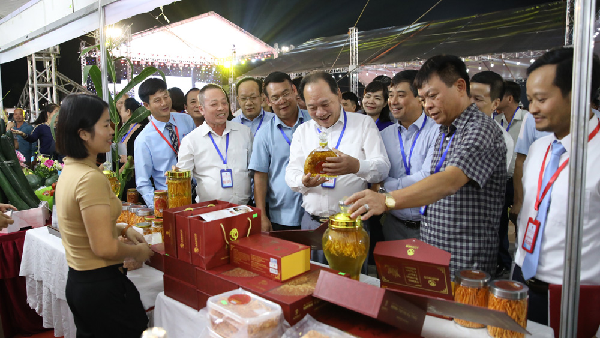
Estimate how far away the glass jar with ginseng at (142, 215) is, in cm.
204.3
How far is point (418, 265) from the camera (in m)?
1.075
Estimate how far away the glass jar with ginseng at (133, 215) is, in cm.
218.9
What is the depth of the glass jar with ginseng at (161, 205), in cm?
194.2
